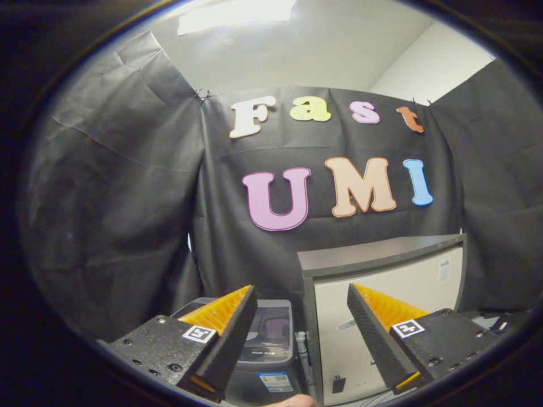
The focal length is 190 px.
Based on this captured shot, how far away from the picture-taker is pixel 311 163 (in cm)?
80.4

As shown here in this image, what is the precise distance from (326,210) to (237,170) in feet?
1.465

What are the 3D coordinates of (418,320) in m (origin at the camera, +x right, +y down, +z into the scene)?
(0.071, 0.070, 0.053)

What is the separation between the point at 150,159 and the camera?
0.598 metres

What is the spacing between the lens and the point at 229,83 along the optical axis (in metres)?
1.492

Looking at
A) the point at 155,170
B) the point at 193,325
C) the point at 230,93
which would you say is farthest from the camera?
the point at 230,93

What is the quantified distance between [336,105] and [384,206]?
0.702 m

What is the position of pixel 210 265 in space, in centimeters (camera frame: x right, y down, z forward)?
(-28.1, 31.0, 75.3)

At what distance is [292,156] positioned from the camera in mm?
819

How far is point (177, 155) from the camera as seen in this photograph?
0.742 m

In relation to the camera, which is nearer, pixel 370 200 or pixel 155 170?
pixel 155 170

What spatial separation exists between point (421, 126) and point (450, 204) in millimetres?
611

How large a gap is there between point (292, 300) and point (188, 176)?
77.6 cm

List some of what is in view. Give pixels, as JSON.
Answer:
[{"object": "person", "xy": [294, 402]}, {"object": "pale cabinet", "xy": [420, 285]}]

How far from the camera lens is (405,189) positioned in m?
0.731

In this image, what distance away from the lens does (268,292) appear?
717 mm

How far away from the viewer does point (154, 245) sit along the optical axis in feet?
1.912

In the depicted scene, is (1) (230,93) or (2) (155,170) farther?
(1) (230,93)
